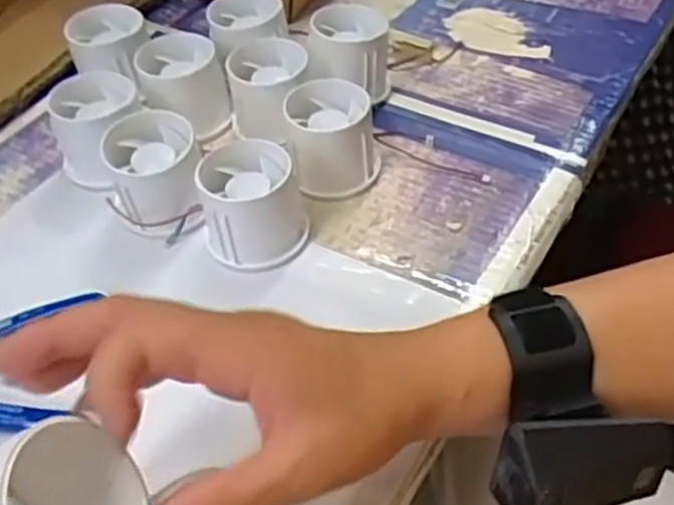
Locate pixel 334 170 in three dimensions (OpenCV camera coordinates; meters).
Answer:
(-0.001, -0.049, 0.450)

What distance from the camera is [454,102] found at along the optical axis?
515 millimetres

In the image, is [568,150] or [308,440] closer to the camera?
[308,440]

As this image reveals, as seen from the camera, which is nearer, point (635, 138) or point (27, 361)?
point (27, 361)

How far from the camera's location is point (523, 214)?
17.23 inches

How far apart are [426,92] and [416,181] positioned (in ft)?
0.284

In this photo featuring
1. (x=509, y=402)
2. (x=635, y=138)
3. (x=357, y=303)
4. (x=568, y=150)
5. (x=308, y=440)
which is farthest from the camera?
(x=635, y=138)

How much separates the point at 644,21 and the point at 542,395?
0.387 metres

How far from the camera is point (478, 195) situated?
1.487ft

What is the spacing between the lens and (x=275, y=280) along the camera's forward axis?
424mm

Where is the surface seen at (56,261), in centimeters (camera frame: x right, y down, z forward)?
(-15.7, 0.5, 44.3)

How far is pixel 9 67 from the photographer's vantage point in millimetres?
561

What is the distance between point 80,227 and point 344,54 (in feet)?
0.633

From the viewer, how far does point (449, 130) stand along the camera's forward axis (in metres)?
0.497

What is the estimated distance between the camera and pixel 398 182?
0.469 m

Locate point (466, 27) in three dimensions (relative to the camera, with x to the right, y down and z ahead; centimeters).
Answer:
(10.0, -17.3, 58.0)

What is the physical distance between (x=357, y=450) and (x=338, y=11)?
33.6cm

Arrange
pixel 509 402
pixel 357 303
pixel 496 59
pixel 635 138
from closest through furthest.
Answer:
pixel 509 402
pixel 357 303
pixel 496 59
pixel 635 138

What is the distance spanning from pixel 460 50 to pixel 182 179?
244mm

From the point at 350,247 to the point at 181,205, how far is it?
9.7cm

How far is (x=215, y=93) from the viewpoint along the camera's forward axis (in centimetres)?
49.9

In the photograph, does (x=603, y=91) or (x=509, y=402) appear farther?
(x=603, y=91)

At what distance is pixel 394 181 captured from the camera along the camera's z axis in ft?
1.539
